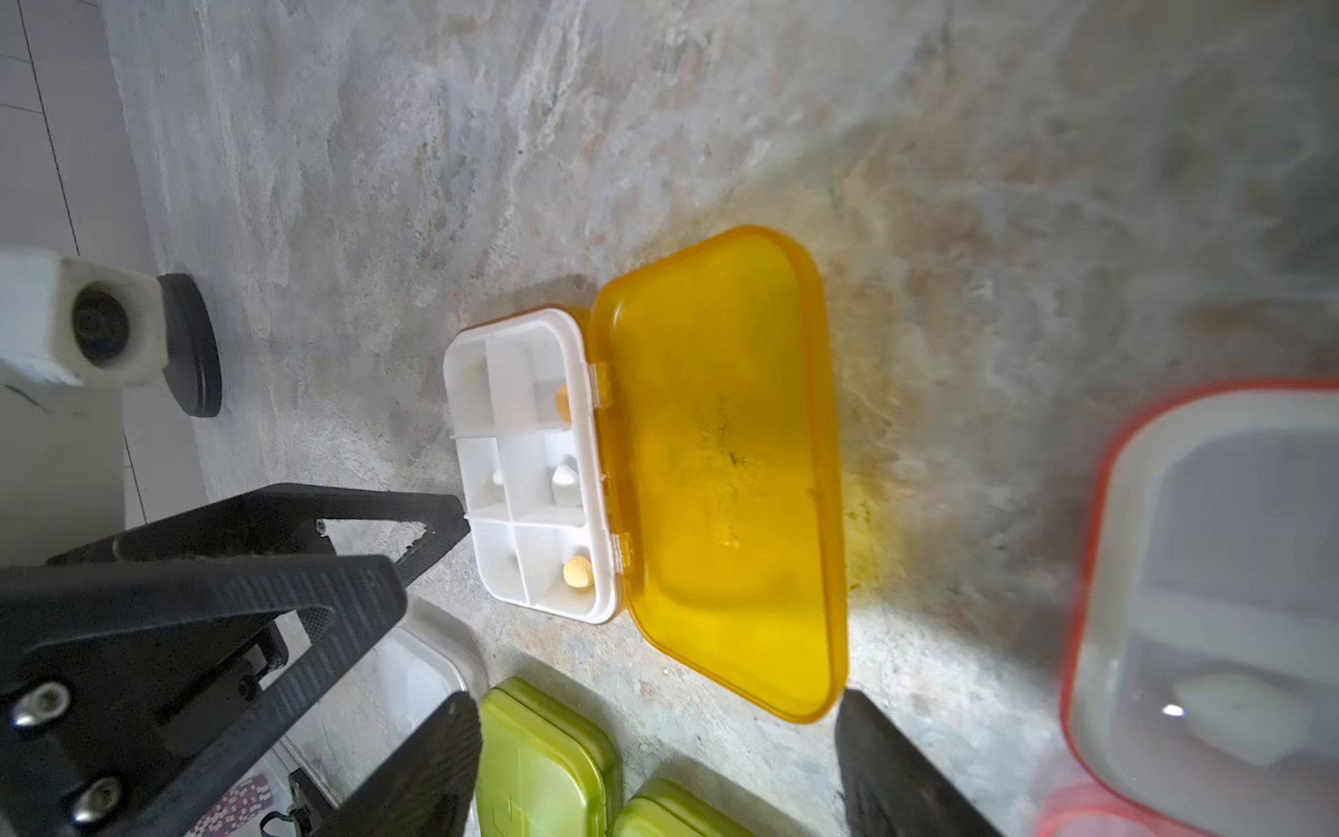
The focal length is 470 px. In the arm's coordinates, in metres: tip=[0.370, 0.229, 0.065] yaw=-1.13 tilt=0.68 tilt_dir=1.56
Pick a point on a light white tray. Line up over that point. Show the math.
Light white tray: at (509, 364)
Where the gripper would land: (754, 605)
Gap right in the image: about -0.093 m
Gap up in the image: about 0.063 m
Image right, in the arm's axes = (cos(yaw), sin(yaw)) = (cos(-1.13), sin(-1.13)) = (0.427, -0.904)
Image up, in the arm's axes = (-sin(yaw), cos(yaw)) = (0.904, 0.427)
Move = gap right * image right + gap up * image up = -0.093 * (0.427, -0.904) + 0.063 * (0.904, 0.427) = (0.017, 0.111) m
New position = tip + move = (0.370, 0.229) + (0.017, 0.111) = (0.387, 0.340) m
Distance to move = sqrt(0.017^2 + 0.111^2) = 0.112 m
Lined up before moving (within 0.02 m)? 0.112 >= 0.02, so no
